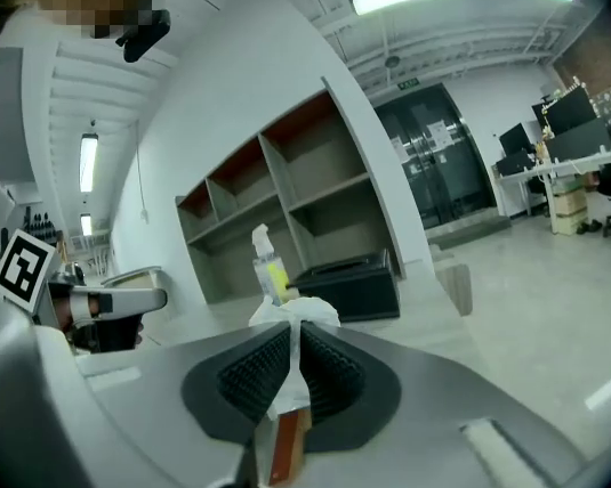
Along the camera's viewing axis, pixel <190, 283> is 107.0 cm out.
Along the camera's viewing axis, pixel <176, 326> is 56.5 cm out.
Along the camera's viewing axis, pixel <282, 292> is 36.9 cm out.
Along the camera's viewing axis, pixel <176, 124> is 87.3 cm out.
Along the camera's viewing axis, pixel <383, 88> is 202.1 cm out.
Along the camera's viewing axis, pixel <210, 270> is 82.8 cm out.
